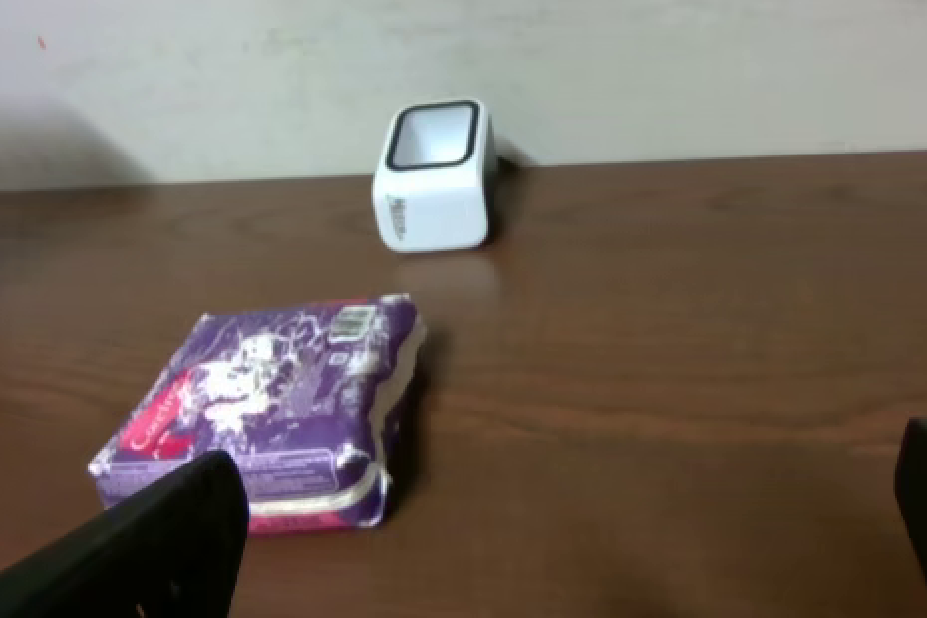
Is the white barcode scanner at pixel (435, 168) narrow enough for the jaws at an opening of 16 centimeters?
yep
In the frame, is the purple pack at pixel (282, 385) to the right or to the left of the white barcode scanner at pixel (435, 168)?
left
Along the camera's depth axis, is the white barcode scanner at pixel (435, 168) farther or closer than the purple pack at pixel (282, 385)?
farther
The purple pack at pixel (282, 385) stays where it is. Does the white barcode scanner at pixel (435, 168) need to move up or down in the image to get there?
down
